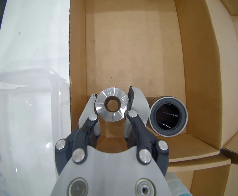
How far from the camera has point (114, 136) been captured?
175 mm

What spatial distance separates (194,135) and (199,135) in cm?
1.0

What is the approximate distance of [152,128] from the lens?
106 millimetres

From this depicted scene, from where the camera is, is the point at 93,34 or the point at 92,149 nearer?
the point at 92,149

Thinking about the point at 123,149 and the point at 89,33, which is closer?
the point at 123,149

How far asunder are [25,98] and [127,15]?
281 mm

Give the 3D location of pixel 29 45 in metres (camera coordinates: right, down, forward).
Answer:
(-0.194, -0.109, 0.184)

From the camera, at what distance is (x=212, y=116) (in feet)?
0.410

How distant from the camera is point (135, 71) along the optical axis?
0.582 feet

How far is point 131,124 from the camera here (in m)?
0.085

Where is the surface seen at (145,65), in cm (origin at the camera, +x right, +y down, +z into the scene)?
(5.8, -5.8, 17.7)

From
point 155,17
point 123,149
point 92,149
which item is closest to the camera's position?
point 92,149

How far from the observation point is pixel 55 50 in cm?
18.3

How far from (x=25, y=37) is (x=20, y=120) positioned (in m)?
0.187

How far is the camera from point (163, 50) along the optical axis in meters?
0.177

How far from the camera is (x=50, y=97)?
181mm

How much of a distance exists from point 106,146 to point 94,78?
0.125m

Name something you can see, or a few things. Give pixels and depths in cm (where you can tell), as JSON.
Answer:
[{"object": "box", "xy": [133, 46], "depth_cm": 17.8}, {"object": "silver bushing", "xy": [112, 106]}, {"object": "linear bearing", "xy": [168, 119]}]
